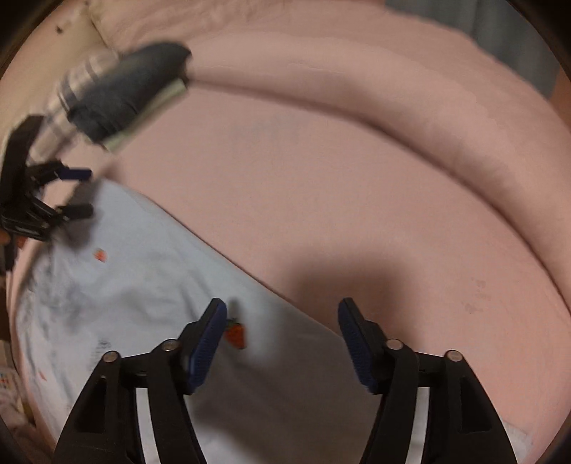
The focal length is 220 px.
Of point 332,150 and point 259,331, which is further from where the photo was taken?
point 332,150

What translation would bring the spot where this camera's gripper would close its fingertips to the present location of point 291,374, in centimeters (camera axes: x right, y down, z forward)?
(0.3, 4.6, -0.7)

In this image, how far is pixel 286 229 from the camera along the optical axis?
172 mm

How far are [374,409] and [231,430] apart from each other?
3.73 inches

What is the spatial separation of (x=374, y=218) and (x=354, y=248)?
0.104 feet

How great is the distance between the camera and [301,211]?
178 millimetres

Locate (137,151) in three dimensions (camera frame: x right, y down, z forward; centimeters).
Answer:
(-21.1, -13.1, 24.9)

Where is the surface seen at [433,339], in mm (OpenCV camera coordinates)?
(107, 70, 122)

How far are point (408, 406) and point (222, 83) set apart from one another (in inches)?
17.16

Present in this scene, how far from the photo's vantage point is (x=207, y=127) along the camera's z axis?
0.25 meters

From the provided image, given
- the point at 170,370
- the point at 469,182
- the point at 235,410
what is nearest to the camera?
the point at 170,370

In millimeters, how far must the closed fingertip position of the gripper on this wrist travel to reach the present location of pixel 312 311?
24

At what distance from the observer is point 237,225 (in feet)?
0.58

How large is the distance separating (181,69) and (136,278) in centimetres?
37.3

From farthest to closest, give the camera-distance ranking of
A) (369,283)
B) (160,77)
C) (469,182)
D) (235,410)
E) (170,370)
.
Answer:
(160,77) > (469,182) > (369,283) > (235,410) > (170,370)

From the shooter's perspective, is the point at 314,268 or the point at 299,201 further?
the point at 299,201

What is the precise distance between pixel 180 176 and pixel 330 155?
0.518ft

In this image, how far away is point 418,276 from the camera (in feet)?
0.47

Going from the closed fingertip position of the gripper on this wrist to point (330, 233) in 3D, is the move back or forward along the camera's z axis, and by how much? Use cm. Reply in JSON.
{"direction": "forward", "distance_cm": 3.7}

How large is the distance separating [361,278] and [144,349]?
0.17 metres

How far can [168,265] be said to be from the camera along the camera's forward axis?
0.16m

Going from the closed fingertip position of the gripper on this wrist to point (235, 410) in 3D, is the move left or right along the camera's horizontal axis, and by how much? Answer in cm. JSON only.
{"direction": "left", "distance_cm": 3.3}

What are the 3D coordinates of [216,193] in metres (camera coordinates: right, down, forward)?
(-0.063, -0.045, 0.194)

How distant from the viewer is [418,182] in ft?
0.59

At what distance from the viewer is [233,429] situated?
0.10m

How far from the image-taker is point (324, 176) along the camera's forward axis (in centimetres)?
19.1
